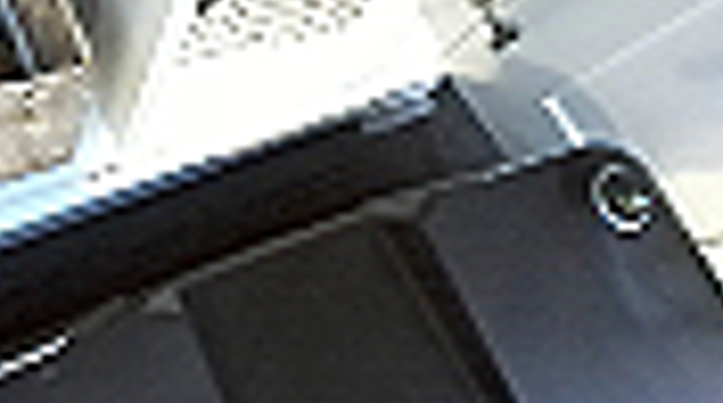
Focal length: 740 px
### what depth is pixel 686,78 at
65.4 cm

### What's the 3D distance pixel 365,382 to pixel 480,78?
41.6 cm

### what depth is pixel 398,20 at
86.3 cm

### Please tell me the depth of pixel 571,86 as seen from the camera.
75.0 cm

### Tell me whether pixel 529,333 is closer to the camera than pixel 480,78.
yes

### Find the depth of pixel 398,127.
90.8 cm

